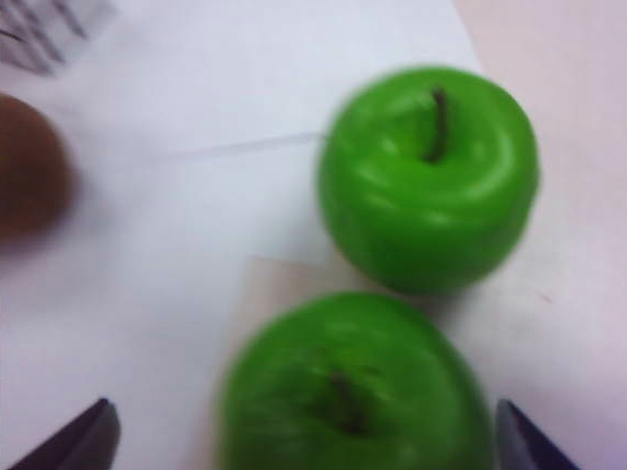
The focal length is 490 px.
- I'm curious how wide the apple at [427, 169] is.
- 7.1 cm
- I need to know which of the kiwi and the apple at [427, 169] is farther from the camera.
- the kiwi
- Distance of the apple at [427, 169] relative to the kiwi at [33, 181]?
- 15.0 cm
